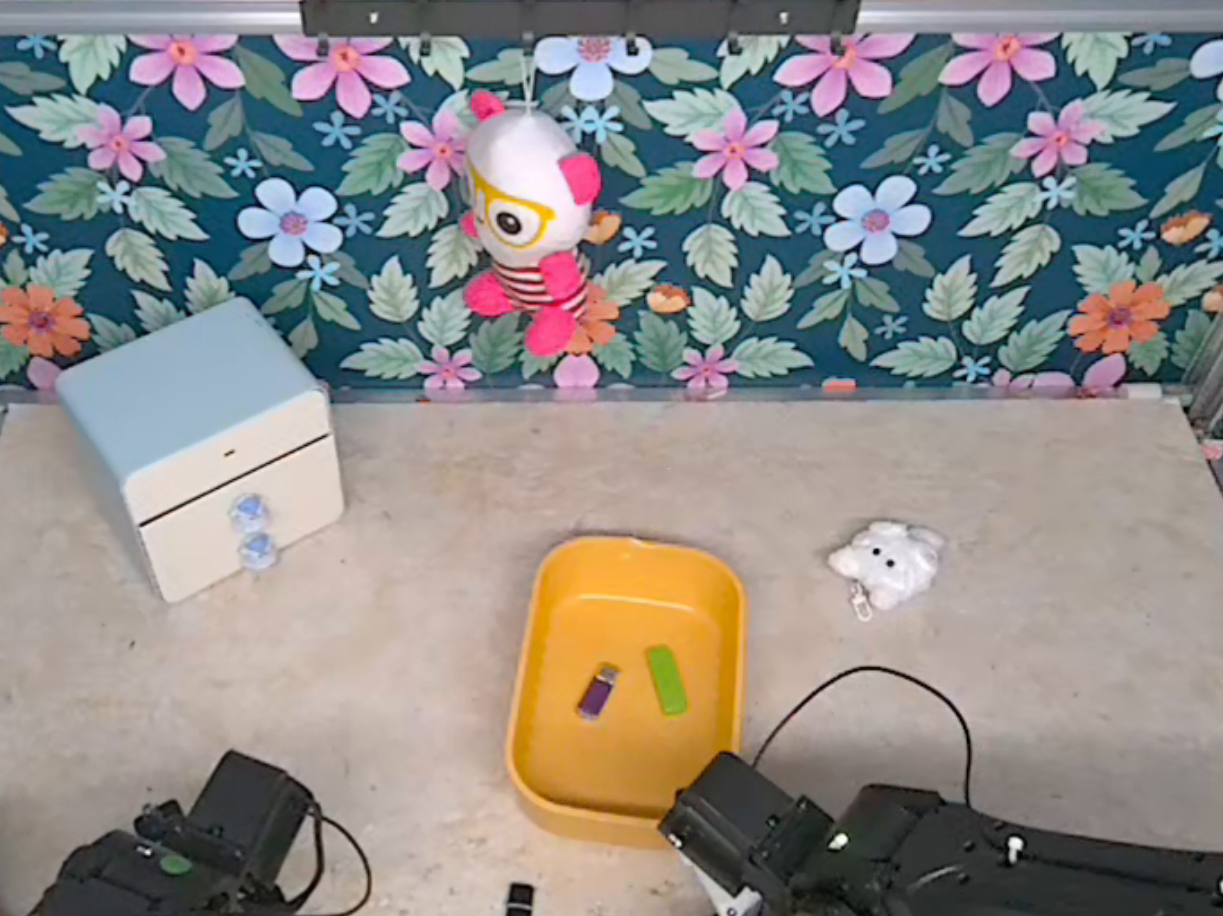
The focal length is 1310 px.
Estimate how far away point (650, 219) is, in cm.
112.0
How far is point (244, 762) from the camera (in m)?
0.73
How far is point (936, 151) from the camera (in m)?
1.07
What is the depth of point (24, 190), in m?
1.09
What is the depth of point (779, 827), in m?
0.71
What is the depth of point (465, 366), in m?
1.24
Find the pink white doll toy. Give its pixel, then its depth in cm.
(533, 185), 97.9 cm
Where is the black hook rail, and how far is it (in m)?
(420, 15), 0.936 m
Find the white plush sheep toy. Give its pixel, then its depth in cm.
(892, 567), 106.5 cm
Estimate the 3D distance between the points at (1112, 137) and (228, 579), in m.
0.81
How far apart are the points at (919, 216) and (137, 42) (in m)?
0.65
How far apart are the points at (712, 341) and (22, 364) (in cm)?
65.2
